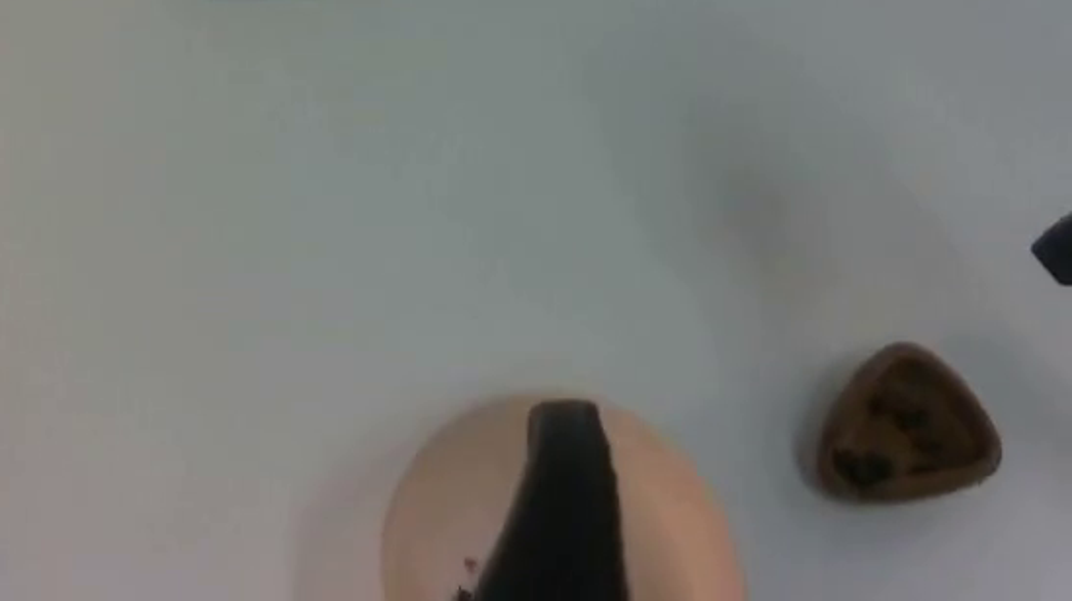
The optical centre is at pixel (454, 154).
<question>Along the camera axes (x right, y down, z forward), how far is the cup from the camera in each direction? Give signed values in millimetres.</question>
<answer>(225, 134, 602)</answer>
